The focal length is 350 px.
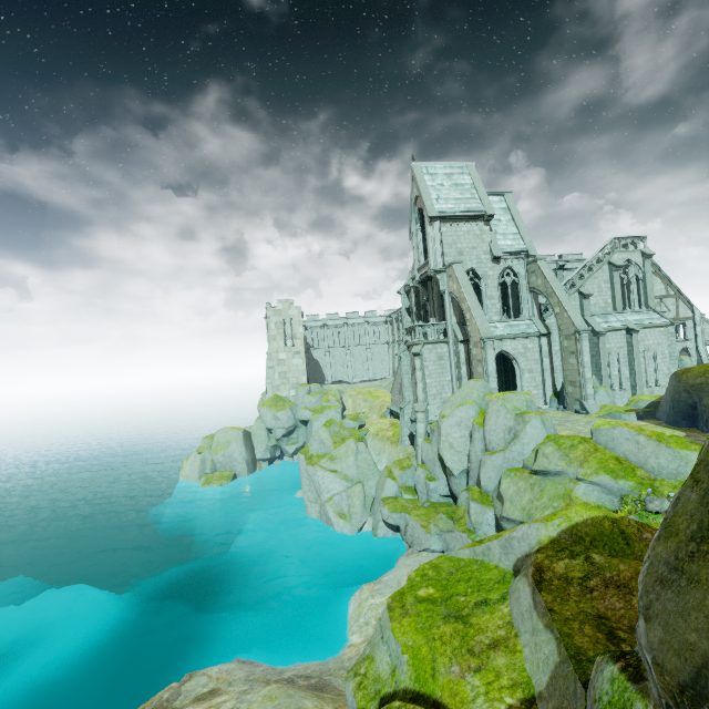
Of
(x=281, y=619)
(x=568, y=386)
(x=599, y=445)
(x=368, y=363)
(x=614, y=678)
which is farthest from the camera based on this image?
(x=368, y=363)

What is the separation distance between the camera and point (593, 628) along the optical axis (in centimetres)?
383

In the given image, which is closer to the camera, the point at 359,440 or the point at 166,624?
the point at 166,624

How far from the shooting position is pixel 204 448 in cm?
4475

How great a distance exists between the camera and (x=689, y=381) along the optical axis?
1867 centimetres

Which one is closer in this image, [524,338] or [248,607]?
[248,607]

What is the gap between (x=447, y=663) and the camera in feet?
14.5

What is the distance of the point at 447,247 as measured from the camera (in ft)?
92.0

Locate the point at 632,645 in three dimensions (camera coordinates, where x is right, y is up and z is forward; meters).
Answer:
(2.80, -2.94, 3.58)

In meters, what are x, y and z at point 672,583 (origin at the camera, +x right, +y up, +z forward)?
(2.11, -1.52, 2.35)

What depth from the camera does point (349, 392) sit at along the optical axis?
182 feet

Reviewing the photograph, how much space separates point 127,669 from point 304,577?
31.8 feet

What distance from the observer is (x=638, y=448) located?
1312 centimetres

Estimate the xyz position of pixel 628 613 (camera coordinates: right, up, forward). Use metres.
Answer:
(3.04, -2.86, 3.93)

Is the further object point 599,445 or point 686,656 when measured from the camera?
point 599,445

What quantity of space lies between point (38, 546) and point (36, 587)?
2955 cm

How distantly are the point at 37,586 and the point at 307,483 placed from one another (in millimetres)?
22628

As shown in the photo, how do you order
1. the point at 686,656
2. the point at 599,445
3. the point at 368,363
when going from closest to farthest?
the point at 686,656 → the point at 599,445 → the point at 368,363

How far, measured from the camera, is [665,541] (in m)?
2.54

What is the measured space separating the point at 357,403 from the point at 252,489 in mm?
15942

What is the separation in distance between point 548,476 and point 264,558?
21940 mm

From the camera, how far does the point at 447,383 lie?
28.1 m

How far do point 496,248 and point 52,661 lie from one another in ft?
120
